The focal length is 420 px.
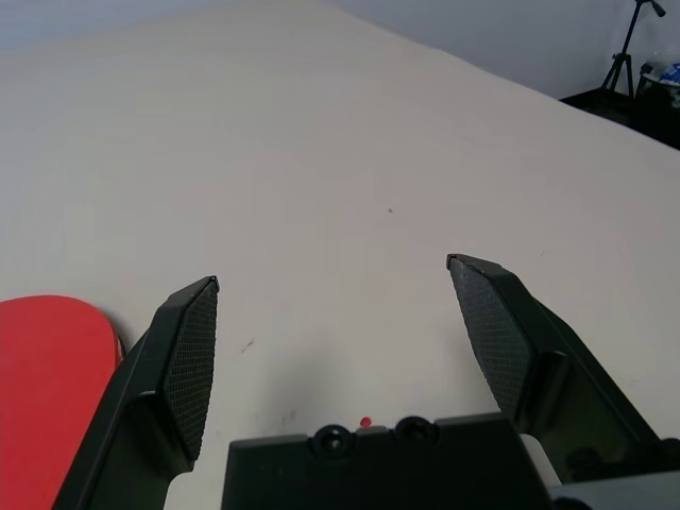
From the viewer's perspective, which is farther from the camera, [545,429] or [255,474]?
[545,429]

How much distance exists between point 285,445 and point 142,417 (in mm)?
32

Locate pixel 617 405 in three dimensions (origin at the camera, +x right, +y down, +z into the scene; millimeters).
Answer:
(48, 26, 70)

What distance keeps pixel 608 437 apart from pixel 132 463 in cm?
8.5

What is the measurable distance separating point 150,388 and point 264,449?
0.029m

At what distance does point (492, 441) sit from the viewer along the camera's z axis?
0.209 feet

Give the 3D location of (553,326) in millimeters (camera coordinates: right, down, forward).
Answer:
(46, 15, 87)

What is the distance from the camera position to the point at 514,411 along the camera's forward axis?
9.2cm

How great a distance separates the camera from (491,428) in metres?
0.066

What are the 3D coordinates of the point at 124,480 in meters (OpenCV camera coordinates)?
(-0.037, 0.040, 0.073)

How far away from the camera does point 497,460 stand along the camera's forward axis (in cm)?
6.1

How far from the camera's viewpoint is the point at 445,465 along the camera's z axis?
0.061 m

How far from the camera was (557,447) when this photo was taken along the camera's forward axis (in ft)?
0.284

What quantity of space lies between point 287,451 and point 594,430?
5.5cm

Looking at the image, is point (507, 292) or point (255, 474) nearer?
point (255, 474)

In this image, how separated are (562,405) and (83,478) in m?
0.088

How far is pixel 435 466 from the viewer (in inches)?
2.39

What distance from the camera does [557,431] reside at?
86mm

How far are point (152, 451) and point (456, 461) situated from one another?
59mm

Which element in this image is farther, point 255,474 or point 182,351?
point 182,351

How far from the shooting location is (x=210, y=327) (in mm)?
117
